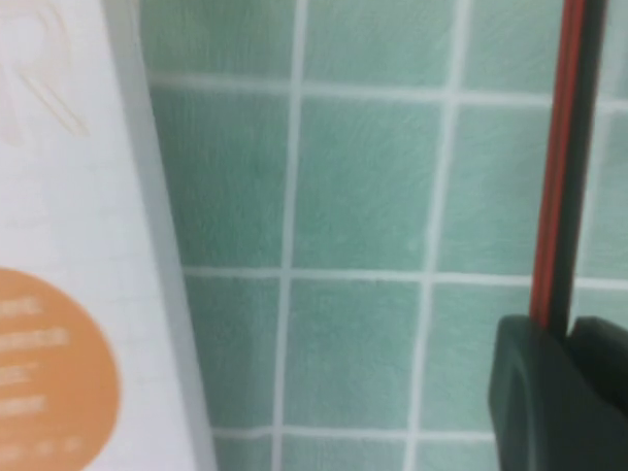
What's the range from the camera to pixel <232, 155>, in centimeters?
16.8 centimeters
the depth at pixel <288, 41>, in centimeters?
16.2 centimeters
What is the depth value of pixel <449, 205>, in centimeters?
17.5 centimeters
Need depth of pixel <344, 369> from the camera. (in centimeters)
18.4 centimeters
If I'm looking through this camera, how far away is pixel <291, 250>, in centimeters?
17.5 centimeters
From the camera, how far is pixel <377, 403>, in centimeters?
18.7 centimeters
